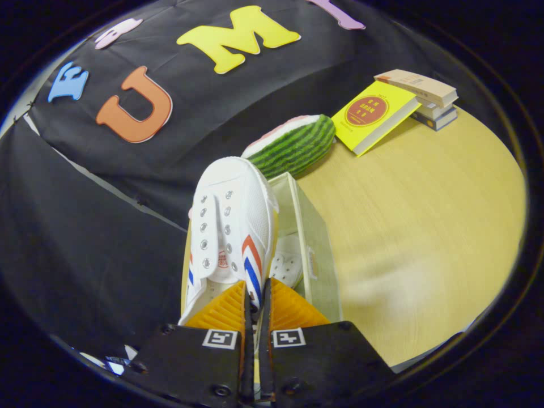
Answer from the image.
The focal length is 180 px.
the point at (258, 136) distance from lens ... 0.64 metres
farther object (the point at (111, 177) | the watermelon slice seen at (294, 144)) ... The point at (111, 177)
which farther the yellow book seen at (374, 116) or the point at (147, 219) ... The point at (147, 219)
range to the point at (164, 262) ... 0.76 metres
